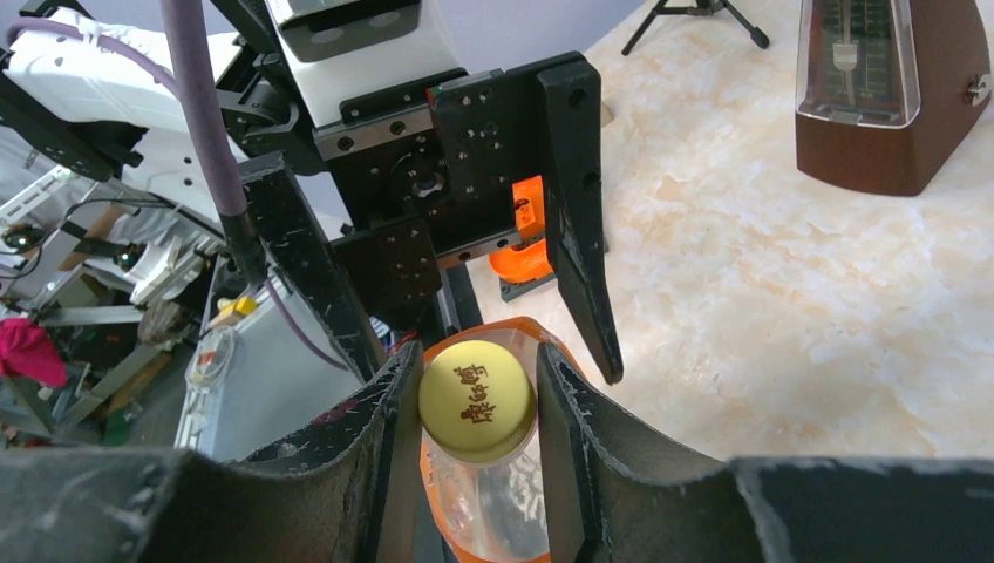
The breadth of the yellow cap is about 1.2 inches.
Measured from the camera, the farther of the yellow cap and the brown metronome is the brown metronome.
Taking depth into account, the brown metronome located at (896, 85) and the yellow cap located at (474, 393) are 14.2 inches apart.
